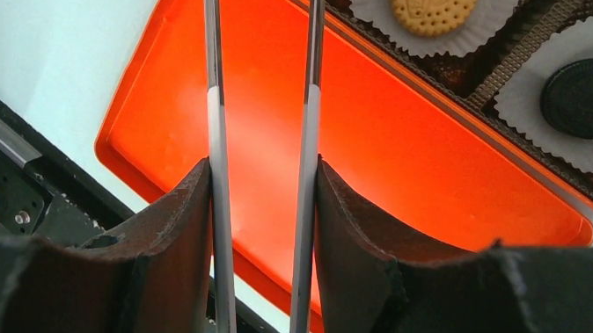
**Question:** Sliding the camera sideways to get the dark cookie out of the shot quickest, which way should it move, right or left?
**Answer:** Left.

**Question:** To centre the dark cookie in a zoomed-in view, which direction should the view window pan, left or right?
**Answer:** Right.

